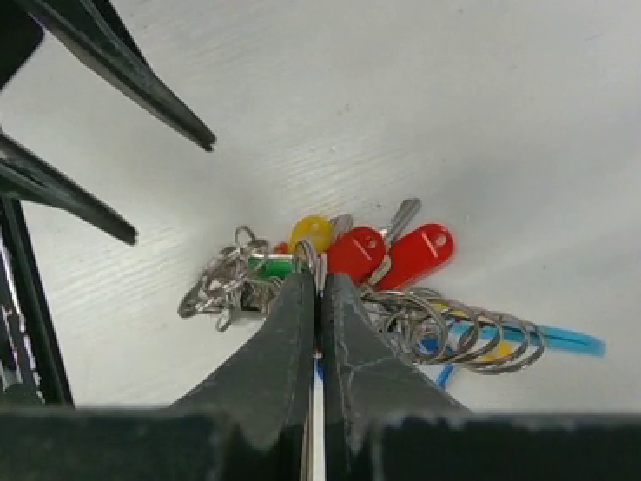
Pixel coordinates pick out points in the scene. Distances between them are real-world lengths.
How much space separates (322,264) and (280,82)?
0.10 meters

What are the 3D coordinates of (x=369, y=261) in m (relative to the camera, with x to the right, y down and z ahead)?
(0.024, 0.010, 0.341)

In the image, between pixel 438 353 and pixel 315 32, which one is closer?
pixel 438 353

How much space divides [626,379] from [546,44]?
0.574 ft

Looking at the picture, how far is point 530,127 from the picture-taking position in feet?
1.14

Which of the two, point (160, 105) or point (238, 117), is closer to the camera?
point (160, 105)

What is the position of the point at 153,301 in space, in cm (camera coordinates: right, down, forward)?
(-8.8, 3.2, 36.1)

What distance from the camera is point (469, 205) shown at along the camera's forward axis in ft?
1.13

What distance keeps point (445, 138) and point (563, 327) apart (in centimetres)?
11.2

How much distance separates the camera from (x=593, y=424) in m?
0.03

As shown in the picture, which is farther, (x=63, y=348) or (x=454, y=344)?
(x=63, y=348)

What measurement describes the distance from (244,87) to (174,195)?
70 mm

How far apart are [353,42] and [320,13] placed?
26mm

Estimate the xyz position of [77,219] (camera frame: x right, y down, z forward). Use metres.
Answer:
(-0.134, -0.012, 0.374)

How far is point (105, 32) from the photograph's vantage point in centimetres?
18.4

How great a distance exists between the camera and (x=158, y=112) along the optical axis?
19.4cm

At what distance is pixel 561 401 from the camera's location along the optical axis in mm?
325

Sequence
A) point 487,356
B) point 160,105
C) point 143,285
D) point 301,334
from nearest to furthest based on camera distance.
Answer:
point 301,334, point 160,105, point 487,356, point 143,285

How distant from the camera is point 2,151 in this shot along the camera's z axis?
17.8 centimetres

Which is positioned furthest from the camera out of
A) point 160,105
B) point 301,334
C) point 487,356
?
point 487,356

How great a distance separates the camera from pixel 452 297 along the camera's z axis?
34.0 centimetres

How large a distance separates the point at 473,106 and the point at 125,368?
228 millimetres

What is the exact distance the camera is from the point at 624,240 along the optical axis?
33.3 centimetres
